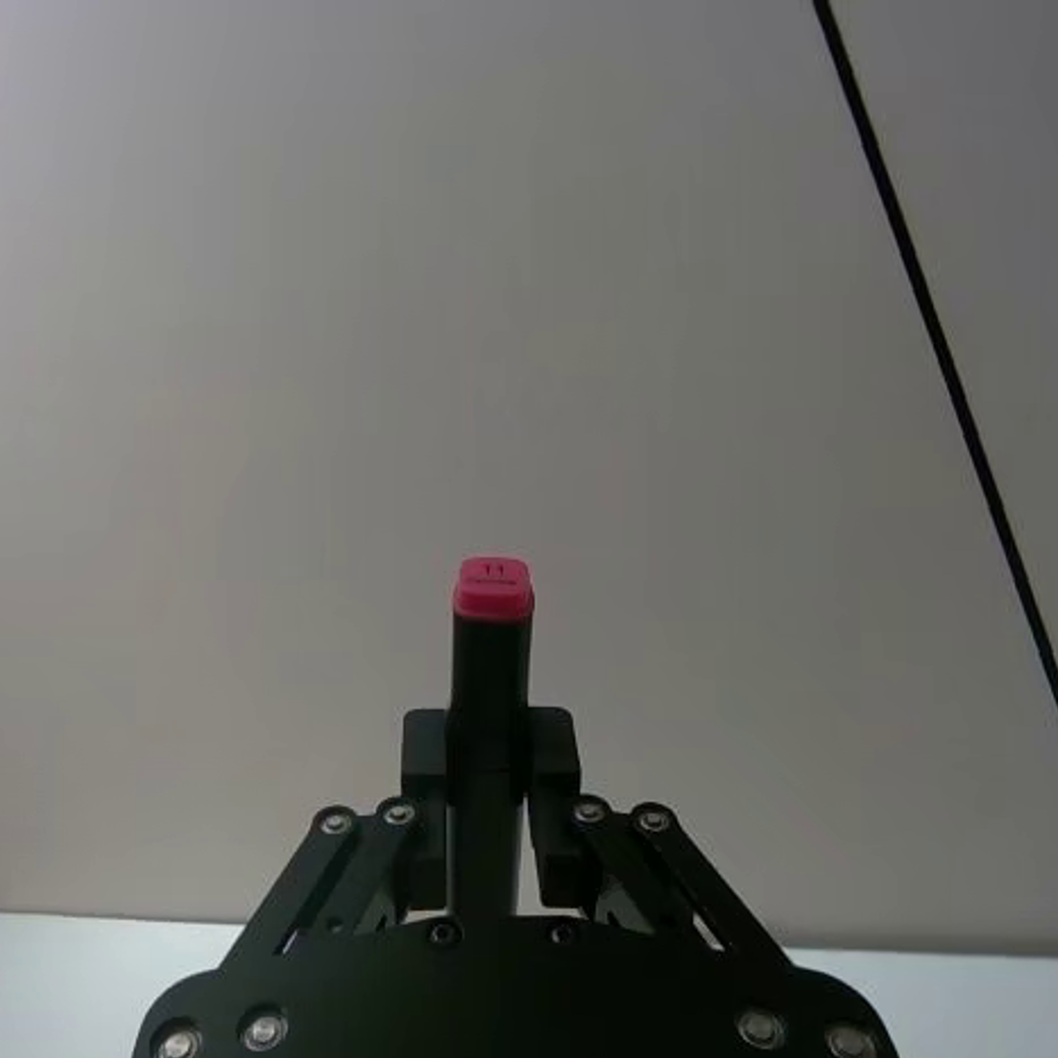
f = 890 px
Prompt: In this image, is the red cap near column 495, row 587 narrower than 2.8 cm?
Response: yes

